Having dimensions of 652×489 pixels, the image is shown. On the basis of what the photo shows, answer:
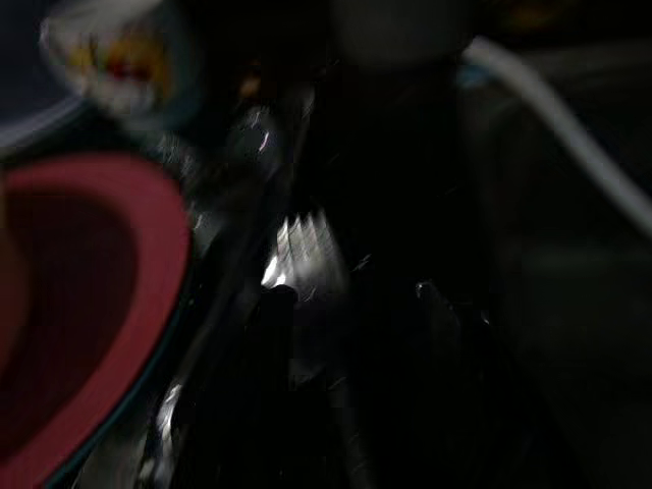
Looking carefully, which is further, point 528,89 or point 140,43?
point 528,89

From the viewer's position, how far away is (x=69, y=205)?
0.721 feet

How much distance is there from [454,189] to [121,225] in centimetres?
17.4

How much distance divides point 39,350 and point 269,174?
130 mm

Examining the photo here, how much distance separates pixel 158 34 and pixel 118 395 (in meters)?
0.21

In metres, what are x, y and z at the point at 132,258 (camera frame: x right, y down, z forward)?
(-0.094, 0.008, 0.196)

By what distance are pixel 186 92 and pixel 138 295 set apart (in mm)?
155

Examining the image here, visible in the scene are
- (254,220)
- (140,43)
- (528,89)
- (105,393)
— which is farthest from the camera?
(528,89)

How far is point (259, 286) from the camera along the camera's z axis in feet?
0.57

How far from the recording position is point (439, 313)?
0.09 meters

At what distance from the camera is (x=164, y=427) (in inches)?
5.72

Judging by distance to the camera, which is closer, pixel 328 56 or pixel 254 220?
pixel 254 220

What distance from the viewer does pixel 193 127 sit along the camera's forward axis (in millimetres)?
286

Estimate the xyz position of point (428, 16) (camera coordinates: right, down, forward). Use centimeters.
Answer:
(6.7, -15.2, 27.9)

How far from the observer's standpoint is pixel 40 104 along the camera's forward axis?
0.960ft

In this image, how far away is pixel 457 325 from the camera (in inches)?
3.26

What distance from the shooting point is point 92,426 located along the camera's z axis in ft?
0.44
